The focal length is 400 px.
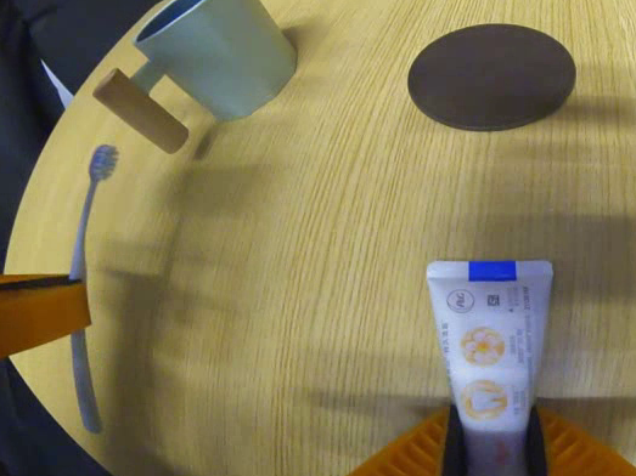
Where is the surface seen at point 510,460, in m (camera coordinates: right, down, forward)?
(0.056, 0.088, 0.101)

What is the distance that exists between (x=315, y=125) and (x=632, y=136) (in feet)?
0.503

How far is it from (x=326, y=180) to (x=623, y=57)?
0.168 metres

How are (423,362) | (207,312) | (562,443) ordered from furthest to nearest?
(207,312) → (423,362) → (562,443)

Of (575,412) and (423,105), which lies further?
(423,105)

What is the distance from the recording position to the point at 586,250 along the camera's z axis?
11.5 centimetres

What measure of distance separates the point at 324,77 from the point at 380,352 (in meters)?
0.171

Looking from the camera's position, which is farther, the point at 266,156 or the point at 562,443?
the point at 266,156

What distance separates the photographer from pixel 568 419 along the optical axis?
0.327ft

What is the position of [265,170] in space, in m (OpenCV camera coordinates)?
(-0.029, -0.038, 0.200)

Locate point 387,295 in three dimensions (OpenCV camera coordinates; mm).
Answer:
(26, 25, 146)

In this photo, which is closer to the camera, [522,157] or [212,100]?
[522,157]

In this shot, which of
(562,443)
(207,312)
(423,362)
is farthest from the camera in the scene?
(207,312)

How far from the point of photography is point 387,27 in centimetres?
21.1

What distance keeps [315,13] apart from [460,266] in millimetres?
257

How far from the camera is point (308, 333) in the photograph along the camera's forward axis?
0.156 meters

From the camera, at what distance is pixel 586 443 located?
0.275 feet

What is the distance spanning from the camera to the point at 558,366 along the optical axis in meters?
0.108

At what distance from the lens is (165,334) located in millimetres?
199

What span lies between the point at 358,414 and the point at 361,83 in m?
0.180

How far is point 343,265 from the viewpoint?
0.521 ft

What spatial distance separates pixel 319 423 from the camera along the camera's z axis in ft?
0.471

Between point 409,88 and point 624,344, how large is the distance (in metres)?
0.163
